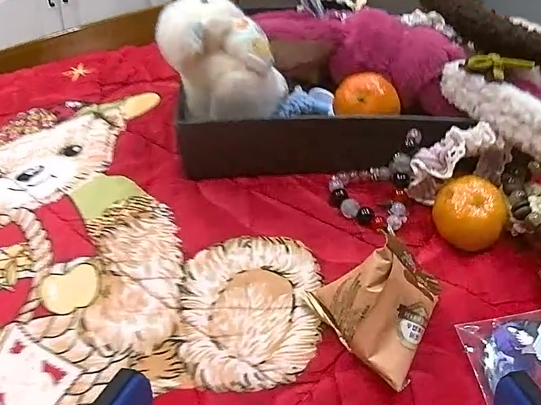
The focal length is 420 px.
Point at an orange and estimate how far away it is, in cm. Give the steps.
Location: (367, 95)
Edge pixels: (333, 95), (398, 93)
Apparent size = √((398 - 333)² + (95 - 93)²) = 65 px
Real size ≈ 3.7 cm
Depth = focal length × real size / apparent size = 420 × 3.7 / 65 = 23.9 cm
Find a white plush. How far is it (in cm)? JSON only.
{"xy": [222, 58], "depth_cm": 20.0}
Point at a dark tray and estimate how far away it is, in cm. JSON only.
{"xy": [302, 142], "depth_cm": 22.5}
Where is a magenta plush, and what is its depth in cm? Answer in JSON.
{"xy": [385, 45], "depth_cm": 25.5}
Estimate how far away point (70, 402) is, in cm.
13.8
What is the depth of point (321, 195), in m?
0.233
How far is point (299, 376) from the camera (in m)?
0.161
